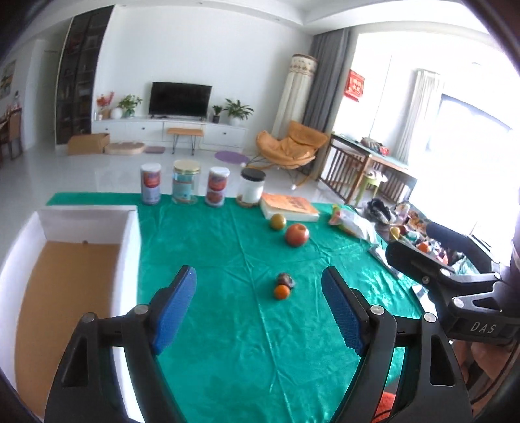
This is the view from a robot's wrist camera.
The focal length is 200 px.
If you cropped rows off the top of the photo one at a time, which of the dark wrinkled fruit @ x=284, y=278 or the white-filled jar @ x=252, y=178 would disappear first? the white-filled jar
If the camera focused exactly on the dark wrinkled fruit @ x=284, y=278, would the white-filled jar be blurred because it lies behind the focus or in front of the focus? behind the focus
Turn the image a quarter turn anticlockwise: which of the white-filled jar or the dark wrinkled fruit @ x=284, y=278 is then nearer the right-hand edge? the dark wrinkled fruit
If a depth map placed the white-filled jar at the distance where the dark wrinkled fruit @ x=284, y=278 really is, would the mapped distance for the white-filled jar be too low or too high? too low
